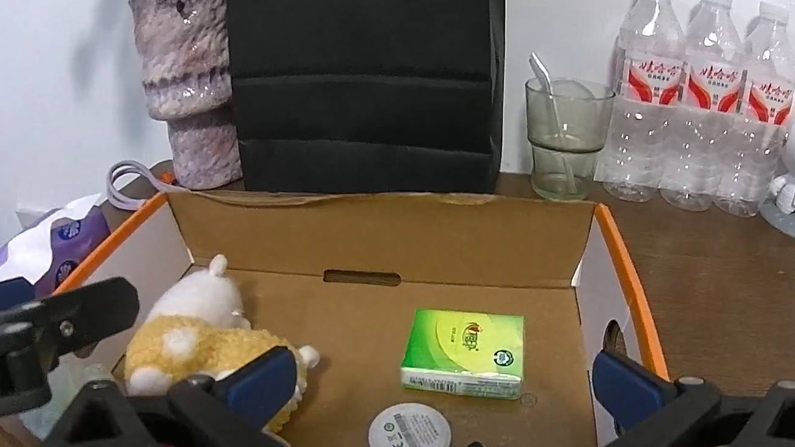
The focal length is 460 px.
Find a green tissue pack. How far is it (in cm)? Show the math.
Position in the image: (463, 354)
Edges: (405, 349), (524, 359)
Size in the image = √((524 − 405)² + (359 − 349)²) = 119 px
True size ≈ 6.6 cm
Distance from the camera = focal length × true size / size in the image = 460 × 6.6 / 119 = 25.5 cm
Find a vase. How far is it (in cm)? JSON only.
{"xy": [188, 84], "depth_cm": 39.9}
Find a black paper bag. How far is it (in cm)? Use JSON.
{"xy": [362, 48], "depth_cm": 35.7}
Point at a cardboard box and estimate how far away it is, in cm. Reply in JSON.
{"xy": [384, 256], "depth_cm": 32.2}
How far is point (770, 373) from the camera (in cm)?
24.3
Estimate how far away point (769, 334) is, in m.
0.273
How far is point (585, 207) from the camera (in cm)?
28.4
